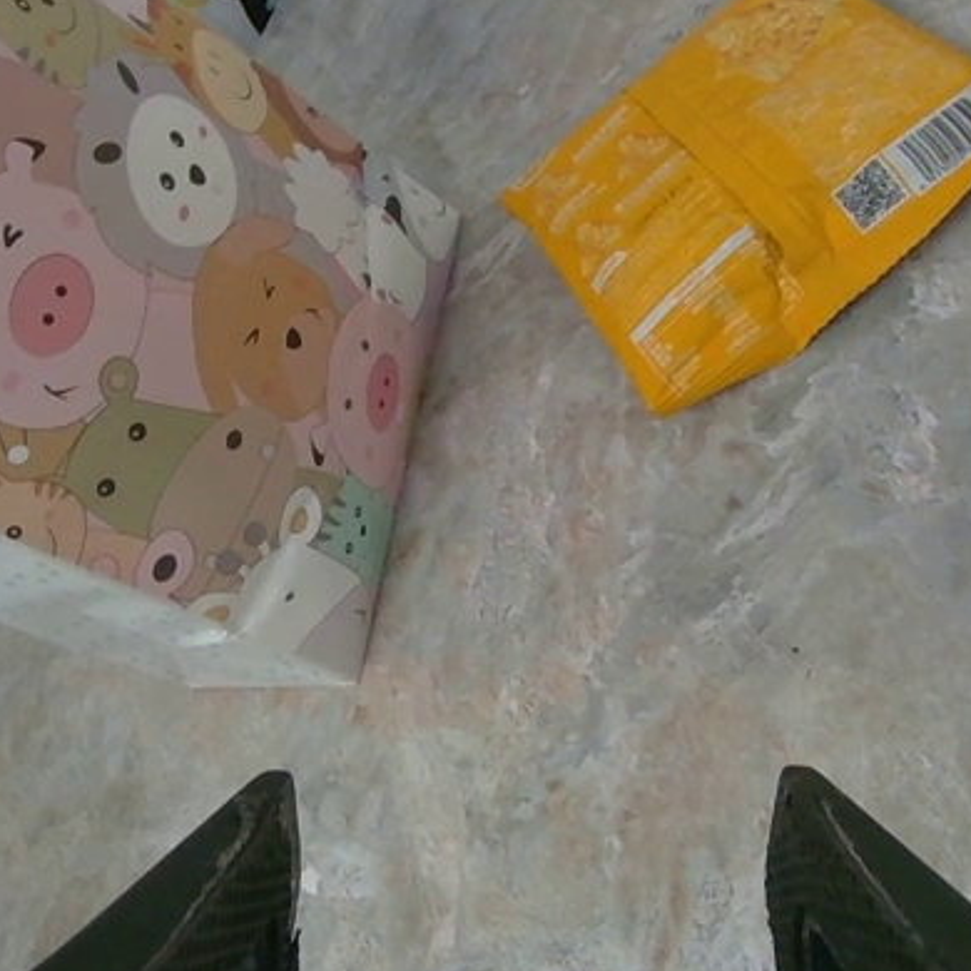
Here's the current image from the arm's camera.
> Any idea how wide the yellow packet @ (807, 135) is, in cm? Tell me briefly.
The span of the yellow packet @ (807, 135) from edge to edge is 12.6 cm.
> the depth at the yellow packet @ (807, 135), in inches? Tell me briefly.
The camera sees the yellow packet @ (807, 135) at a depth of 11.1 in.
